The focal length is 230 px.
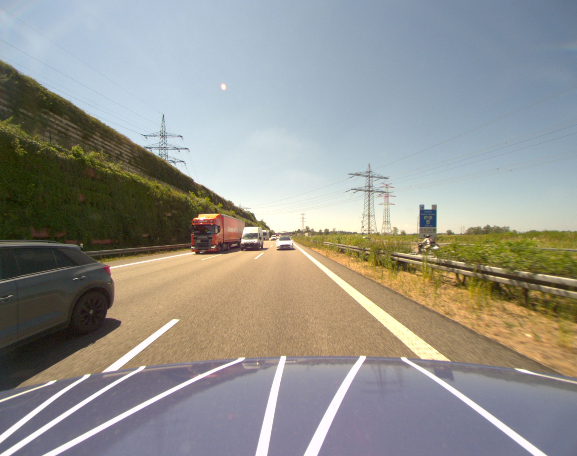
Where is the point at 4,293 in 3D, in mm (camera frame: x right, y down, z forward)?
(-3595, 828, 2855)

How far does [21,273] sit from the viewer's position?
2.91m

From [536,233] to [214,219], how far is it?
116ft

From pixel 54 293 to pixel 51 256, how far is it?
0.59 m

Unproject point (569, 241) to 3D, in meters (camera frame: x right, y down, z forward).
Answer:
(26.23, 1.35, 22.42)

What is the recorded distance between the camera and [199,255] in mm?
21921

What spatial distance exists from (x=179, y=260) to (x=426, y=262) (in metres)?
16.1

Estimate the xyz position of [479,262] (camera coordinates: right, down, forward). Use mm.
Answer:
(4378, 810, 5452)

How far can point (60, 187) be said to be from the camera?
17.5 metres

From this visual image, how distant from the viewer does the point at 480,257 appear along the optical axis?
18.2 ft

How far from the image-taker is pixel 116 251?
17876 mm

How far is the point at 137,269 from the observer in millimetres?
12653

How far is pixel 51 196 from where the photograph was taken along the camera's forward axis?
16.8 metres

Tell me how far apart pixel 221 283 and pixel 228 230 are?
18792 mm

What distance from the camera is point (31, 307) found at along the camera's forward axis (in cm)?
287

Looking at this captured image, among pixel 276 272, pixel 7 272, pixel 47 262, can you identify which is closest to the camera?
pixel 7 272

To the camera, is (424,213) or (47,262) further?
(424,213)

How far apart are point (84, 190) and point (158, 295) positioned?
19528 millimetres

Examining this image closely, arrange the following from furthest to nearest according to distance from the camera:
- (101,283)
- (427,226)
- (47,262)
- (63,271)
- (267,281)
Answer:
(427,226) → (267,281) → (101,283) → (63,271) → (47,262)

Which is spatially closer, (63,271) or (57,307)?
(57,307)

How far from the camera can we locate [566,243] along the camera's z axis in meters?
22.1

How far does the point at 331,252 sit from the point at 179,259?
12318mm

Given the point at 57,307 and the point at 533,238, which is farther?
the point at 533,238
